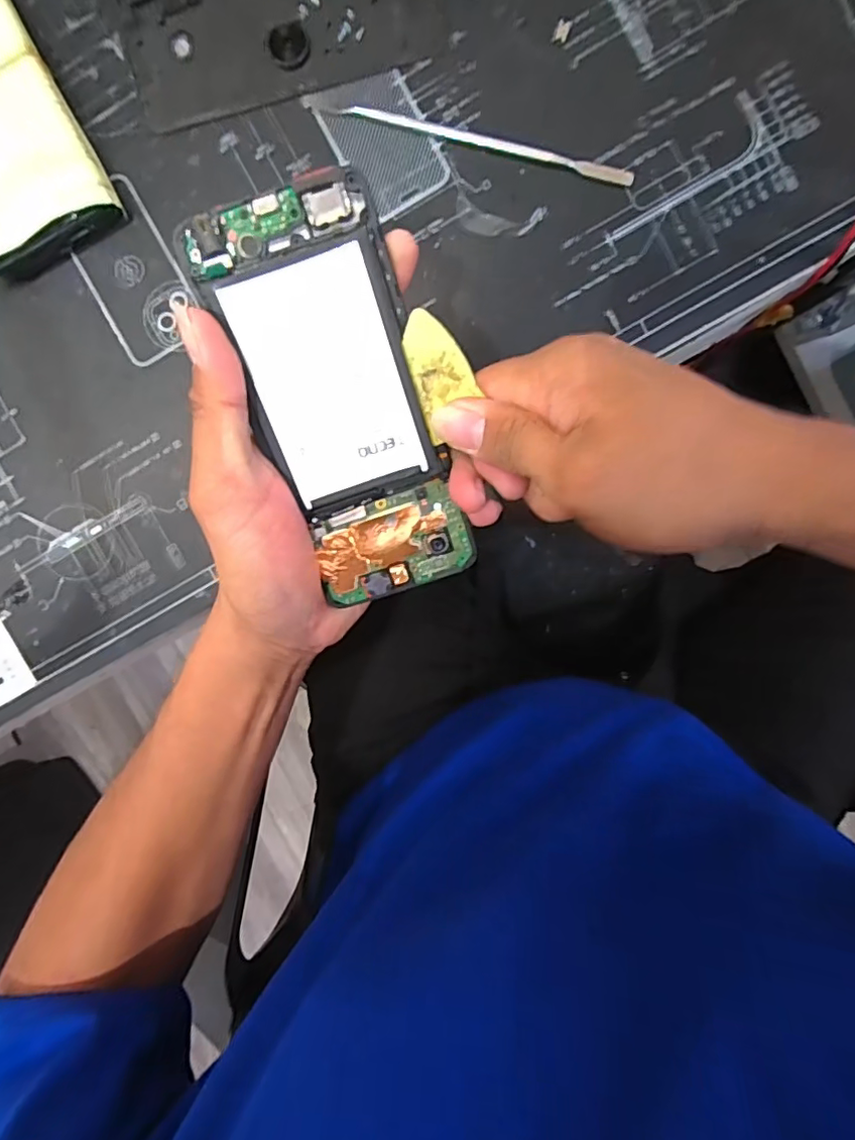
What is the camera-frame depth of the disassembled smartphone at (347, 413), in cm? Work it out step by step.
Opposite edges: (262, 194), (412, 589)
Real size parallel to the image plane: about 16.9 cm
Apparent size = sqrt((412 - 262)^2 + (589 - 194)^2) = 423 px
Focal length: about 560 px
Depth = focal length * real size / apparent size = 560 * 16.9 / 423 = 22.4 cm
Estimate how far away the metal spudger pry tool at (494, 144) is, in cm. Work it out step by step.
Opposite edges: (322, 108), (632, 184)
Real size parallel to the image plane: about 15.7 cm
Apparent size = sqrt((632 - 322)^2 + (184 - 108)^2) = 319 px
Depth = focal length * real size / apparent size = 560 * 15.7 / 319 = 27.6 cm
